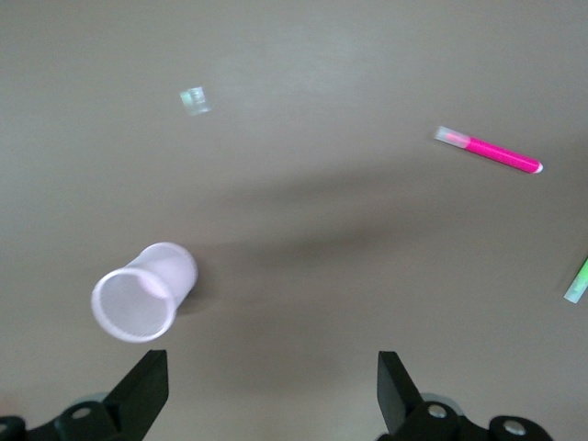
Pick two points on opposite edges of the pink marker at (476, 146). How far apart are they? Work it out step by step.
True size ~ 13.4 cm
Edges: (437, 132), (541, 169)
Size in the image = sqrt((541 - 437)**2 + (169 - 132)**2) = 110 px
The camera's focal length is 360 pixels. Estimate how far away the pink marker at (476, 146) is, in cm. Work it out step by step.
Depth = focal length * true size / size in the image = 360 * 13.4 / 110 = 43.9 cm
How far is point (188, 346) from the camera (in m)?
0.519
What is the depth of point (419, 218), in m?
0.445
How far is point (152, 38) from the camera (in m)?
0.389
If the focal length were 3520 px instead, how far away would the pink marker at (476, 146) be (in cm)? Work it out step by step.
Depth = focal length * true size / size in the image = 3520 * 13.4 / 110 = 428.8 cm
